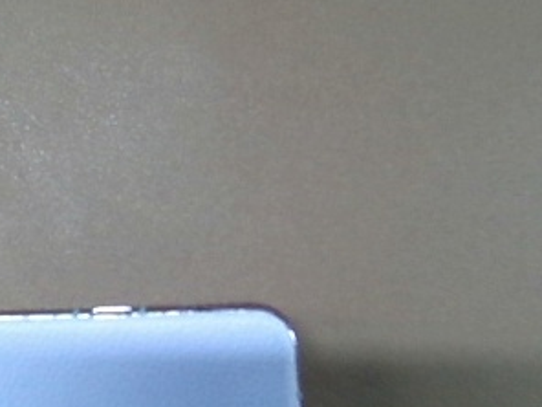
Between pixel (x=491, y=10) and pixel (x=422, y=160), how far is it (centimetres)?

4.1 centimetres

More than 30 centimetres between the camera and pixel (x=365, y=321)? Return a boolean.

false

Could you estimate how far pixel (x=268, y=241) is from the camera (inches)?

6.5 inches

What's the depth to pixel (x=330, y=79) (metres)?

0.172 metres

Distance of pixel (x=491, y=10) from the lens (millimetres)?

179 millimetres

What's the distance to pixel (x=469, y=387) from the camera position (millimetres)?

169 millimetres

